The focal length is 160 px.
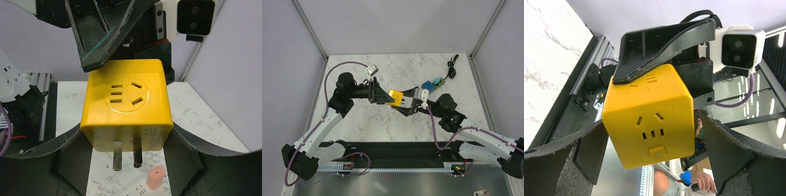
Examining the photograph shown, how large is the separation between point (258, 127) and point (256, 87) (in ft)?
0.508

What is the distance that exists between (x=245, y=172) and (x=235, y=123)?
0.768 metres

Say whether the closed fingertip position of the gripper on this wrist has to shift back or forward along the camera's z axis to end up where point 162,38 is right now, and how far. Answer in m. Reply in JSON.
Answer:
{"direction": "forward", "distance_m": 0.049}

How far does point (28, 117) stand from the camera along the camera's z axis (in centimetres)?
40.9

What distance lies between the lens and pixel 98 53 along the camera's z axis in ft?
0.334

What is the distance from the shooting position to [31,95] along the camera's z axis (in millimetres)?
409

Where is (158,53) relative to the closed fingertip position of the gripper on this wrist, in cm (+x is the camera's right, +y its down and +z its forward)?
(3.7, -7.8, 5.3)

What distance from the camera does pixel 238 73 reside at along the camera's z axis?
0.657 metres

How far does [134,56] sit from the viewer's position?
19.5 cm

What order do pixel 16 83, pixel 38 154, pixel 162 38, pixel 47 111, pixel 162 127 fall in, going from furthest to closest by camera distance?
pixel 47 111 → pixel 16 83 → pixel 162 38 → pixel 162 127 → pixel 38 154

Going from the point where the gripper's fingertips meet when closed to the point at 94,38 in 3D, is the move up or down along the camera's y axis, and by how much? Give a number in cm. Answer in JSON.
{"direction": "up", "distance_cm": 6.3}

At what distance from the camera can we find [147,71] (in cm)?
12.1

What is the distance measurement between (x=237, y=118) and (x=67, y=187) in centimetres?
76.7

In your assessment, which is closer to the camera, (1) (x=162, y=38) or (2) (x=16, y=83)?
(1) (x=162, y=38)

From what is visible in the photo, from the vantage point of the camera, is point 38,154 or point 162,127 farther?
point 162,127

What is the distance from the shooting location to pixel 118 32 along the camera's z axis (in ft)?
0.368

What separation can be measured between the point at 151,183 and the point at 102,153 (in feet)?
0.555

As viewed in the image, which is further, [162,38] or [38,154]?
[162,38]

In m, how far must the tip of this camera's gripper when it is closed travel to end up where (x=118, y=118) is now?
0.050

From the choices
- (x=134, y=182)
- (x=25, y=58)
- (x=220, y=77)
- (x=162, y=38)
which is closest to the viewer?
(x=162, y=38)

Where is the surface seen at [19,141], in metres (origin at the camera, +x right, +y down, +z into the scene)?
(-0.311, 0.122, 0.446)

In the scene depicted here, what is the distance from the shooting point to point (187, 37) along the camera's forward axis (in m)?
0.211

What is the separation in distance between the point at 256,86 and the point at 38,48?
0.862 m

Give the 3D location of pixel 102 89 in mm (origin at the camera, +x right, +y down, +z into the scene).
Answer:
(-20, -6, 113)

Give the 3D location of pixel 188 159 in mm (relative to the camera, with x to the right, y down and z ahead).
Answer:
(29, 31, 79)

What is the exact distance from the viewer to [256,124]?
0.606m

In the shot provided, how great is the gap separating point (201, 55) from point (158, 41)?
741 millimetres
